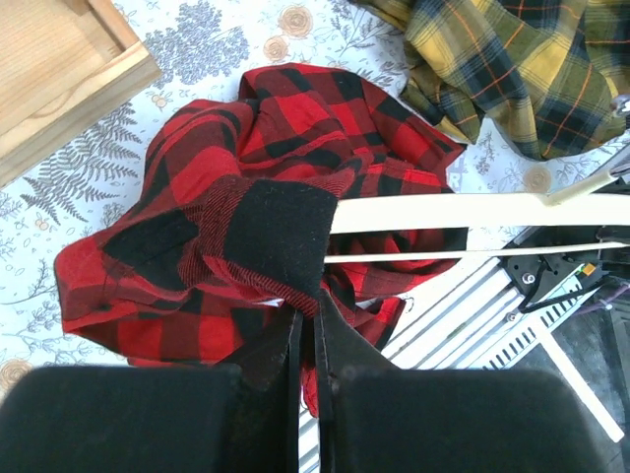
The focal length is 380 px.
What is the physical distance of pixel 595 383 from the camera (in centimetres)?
51.0

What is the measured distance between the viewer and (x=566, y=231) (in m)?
0.461

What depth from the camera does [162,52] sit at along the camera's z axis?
418 mm

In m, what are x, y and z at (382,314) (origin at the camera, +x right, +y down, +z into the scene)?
(0.077, 0.087, 0.458)

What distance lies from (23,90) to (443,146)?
439mm

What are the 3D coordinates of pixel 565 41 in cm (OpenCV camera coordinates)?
(26.7, -21.6, 40.8)

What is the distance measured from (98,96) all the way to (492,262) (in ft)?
1.582

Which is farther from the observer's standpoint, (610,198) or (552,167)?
(552,167)

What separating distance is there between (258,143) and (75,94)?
0.653 feet

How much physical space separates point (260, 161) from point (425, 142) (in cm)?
17.4

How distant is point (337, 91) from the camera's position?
405 millimetres

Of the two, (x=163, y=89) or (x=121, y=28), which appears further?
(x=163, y=89)

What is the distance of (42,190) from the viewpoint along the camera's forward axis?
1.327 feet

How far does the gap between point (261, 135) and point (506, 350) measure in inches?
16.14

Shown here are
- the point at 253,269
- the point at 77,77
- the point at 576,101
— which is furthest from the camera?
the point at 576,101

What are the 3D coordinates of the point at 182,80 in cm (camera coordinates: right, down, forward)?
(-15.0, -17.9, 42.2)

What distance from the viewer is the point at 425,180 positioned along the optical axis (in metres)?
0.312

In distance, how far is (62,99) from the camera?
0.357 m

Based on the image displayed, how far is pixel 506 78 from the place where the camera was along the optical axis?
1.335ft

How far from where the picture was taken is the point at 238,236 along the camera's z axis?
12.6 cm

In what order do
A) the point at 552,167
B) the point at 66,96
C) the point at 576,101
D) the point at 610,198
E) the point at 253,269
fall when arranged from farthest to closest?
the point at 552,167 → the point at 576,101 → the point at 66,96 → the point at 610,198 → the point at 253,269

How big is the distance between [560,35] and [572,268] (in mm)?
277

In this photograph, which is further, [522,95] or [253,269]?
[522,95]
